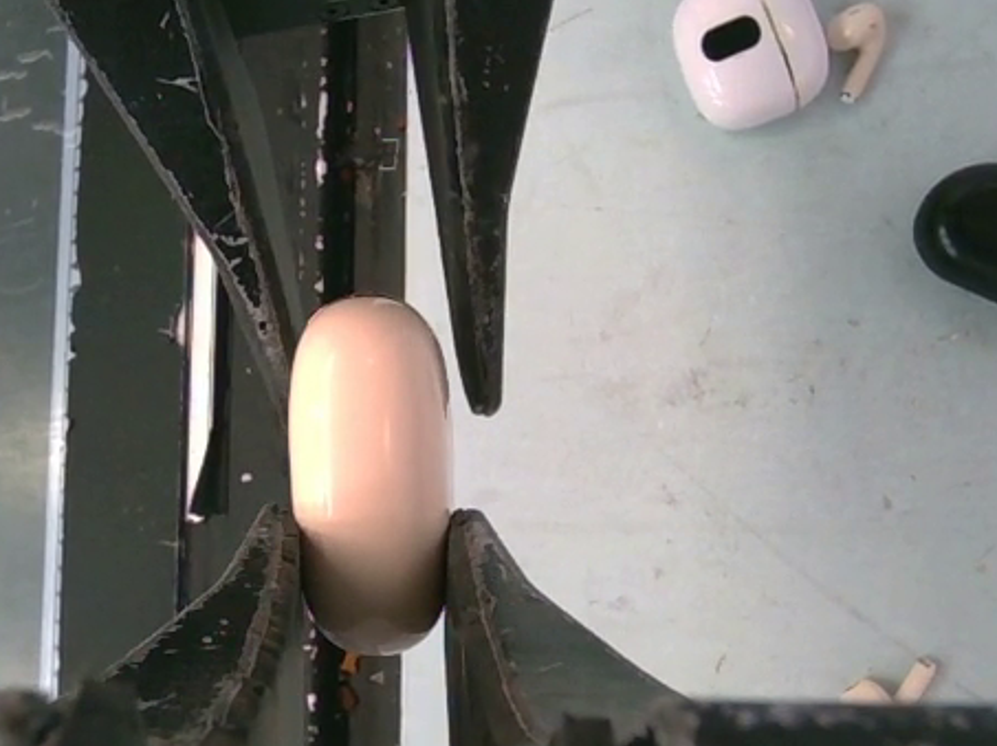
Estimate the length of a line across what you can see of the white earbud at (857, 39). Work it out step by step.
Physical size: about 2.5 cm
Edges: (850, 8), (868, 80)
Size in the image = sqrt((868 - 850)^2 + (80 - 8)^2) = 74 px
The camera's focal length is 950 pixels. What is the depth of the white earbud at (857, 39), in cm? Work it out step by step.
Distance from the camera = focal length * physical size / size in the image = 950 * 2.5 / 74 = 32.1 cm
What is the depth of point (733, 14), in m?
0.315
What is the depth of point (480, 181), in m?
0.138
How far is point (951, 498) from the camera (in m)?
0.302
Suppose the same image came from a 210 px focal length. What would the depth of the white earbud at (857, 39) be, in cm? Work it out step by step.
Distance from the camera = focal length * physical size / size in the image = 210 * 2.5 / 74 = 7.1 cm
